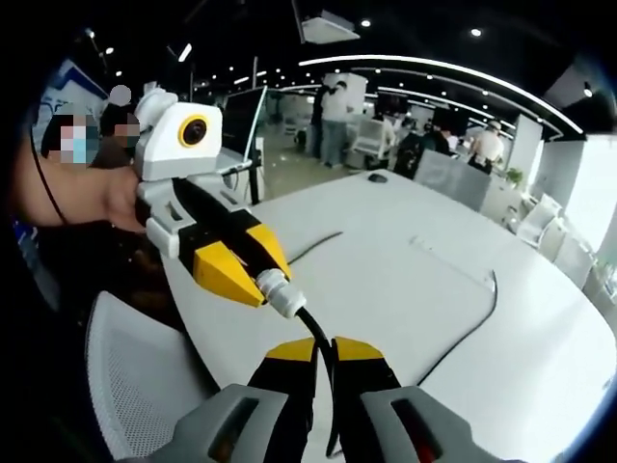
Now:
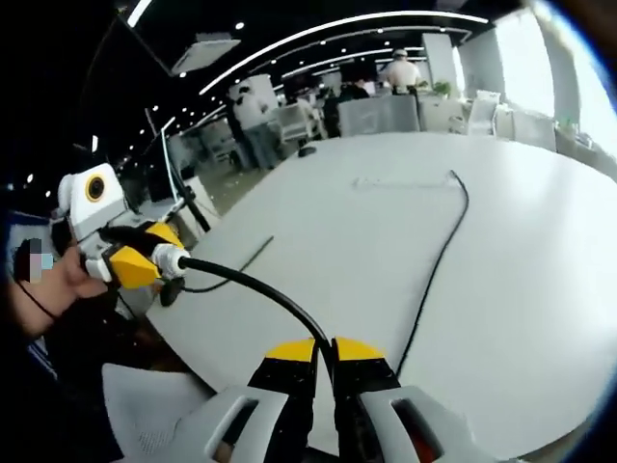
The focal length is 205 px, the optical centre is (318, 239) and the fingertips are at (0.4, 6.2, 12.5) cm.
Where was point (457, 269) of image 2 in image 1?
[460, 364]
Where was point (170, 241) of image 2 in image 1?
[279, 265]
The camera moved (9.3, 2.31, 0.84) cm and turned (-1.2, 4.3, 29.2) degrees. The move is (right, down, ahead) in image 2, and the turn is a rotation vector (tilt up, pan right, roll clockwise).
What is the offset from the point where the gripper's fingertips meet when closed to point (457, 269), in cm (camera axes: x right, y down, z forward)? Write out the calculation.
In image 1: (460, 364)
Lens distortion: too large to triangulate
Depth by eye ≈ 27.1 cm
Right of the camera ≈ 22.4 cm
Down from the camera ≈ 4.8 cm
Offset = (right, down, depth) - fingertips = (22.4, 4.8, 27.1) - (0.4, 6.2, 12.5) = (22.0, -1.4, 14.6) cm
If I closed now, would that point be between the fingertips? no
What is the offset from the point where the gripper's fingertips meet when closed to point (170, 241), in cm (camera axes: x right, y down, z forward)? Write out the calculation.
In image 1: (279, 265)
Lens distortion: too large to triangulate
Depth by eye ≈ 13.2 cm
Right of the camera ≈ -11.8 cm
Down from the camera ≈ 0.2 cm
Offset = (right, down, depth) - fingertips = (-11.8, 0.2, 13.2) - (0.4, 6.2, 12.5) = (-12.2, -6.0, 0.7) cm
If I closed now, would that point be between the fingertips? no
